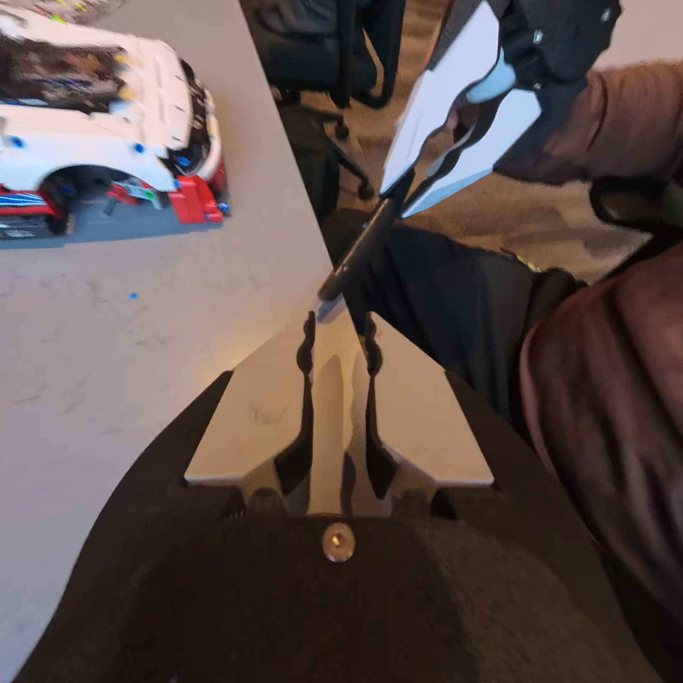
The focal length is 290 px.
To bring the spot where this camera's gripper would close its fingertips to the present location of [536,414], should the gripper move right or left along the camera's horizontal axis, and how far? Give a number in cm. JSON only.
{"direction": "right", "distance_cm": 18.3}

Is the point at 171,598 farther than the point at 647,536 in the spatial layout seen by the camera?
No

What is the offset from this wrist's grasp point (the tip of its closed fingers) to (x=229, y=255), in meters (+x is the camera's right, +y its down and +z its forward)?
(-0.074, -0.042, 0.037)

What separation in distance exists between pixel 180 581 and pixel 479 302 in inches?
13.70

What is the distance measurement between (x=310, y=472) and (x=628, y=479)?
0.746ft

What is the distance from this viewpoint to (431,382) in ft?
0.295

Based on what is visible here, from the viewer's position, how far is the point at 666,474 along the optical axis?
187 mm

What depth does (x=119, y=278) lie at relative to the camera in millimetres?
167

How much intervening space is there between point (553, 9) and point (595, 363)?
23.5 cm

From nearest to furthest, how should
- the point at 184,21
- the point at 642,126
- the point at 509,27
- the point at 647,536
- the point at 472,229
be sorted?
the point at 509,27, the point at 647,536, the point at 642,126, the point at 184,21, the point at 472,229

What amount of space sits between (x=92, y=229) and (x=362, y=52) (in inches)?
40.15

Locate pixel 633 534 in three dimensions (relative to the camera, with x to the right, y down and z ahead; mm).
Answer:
(204, 135, 200)

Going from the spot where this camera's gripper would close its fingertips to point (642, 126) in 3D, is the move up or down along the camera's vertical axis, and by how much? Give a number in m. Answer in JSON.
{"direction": "up", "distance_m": 0.174}

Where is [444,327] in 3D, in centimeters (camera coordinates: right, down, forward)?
(11.7, -1.6, 32.7)

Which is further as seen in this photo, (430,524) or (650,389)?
(650,389)

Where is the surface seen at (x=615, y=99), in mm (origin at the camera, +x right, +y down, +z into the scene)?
(229, -202, 239)

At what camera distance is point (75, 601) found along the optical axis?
1.81 inches

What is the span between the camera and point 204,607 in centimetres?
4.3

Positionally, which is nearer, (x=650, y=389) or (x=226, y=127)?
(x=650, y=389)

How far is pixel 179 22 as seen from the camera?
286mm

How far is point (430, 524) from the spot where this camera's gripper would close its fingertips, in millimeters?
112

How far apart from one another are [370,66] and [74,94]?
953 mm

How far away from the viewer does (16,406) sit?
0.431ft

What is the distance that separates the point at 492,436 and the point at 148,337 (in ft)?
0.555

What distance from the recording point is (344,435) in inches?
6.21

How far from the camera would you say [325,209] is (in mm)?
767

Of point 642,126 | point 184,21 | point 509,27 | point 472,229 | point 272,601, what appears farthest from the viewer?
point 472,229
